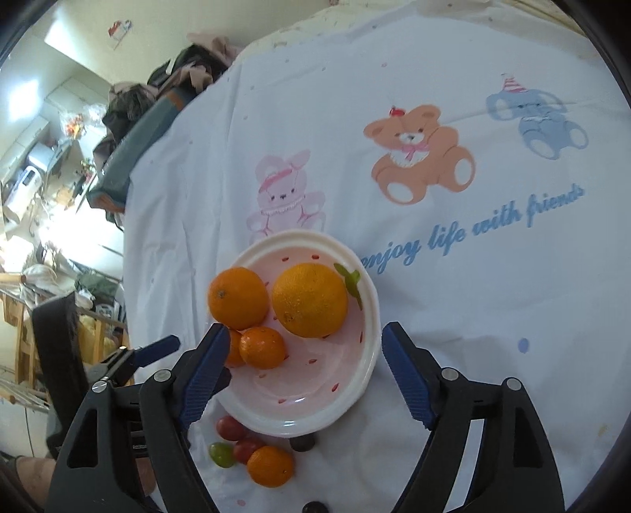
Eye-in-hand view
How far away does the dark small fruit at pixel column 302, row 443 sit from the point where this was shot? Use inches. Approx. 6.6 inches.
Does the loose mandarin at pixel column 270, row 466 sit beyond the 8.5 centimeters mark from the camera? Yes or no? Yes.
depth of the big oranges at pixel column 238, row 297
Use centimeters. Approx. 21.9 centimeters.
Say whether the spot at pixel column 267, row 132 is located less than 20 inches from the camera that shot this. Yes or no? Yes.
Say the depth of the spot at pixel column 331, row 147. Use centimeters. Approx. 27.2 centimeters.
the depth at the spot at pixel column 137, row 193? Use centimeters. Approx. 40.7 centimeters.
